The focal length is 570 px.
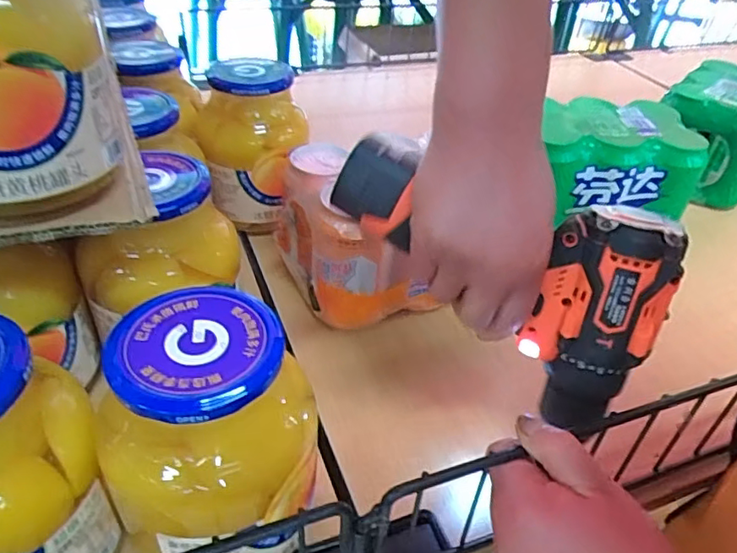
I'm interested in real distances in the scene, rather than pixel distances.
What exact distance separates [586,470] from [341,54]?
6.130 feet

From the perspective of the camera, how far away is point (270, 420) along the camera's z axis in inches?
11.79

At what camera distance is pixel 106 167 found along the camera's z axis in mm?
314

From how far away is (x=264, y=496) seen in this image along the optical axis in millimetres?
272

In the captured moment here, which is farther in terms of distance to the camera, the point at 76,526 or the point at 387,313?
the point at 387,313

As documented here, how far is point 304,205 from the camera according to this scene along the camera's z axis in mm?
455

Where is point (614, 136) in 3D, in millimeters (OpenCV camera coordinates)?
(244, -139, 568)

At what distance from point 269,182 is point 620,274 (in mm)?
336

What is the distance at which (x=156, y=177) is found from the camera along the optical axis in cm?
37.1

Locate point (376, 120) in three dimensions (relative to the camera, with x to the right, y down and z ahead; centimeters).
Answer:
(1.2, -23.7, 86.7)

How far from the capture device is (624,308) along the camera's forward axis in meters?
0.307

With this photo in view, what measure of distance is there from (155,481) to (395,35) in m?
2.071

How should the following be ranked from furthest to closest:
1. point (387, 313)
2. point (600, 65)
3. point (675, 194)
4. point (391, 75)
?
point (600, 65) > point (391, 75) > point (675, 194) > point (387, 313)

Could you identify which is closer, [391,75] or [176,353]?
[176,353]

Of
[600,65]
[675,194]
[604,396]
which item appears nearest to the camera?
[604,396]

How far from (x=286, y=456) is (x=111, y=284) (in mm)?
169

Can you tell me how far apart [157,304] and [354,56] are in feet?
6.069

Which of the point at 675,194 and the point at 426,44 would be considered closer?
the point at 675,194

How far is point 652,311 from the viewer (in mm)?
313

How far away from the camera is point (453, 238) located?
29.5cm

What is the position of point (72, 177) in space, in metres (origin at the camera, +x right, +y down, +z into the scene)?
(-0.155, -0.052, 0.299)

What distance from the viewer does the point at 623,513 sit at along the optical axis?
257 millimetres

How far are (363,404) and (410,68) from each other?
74.1 centimetres
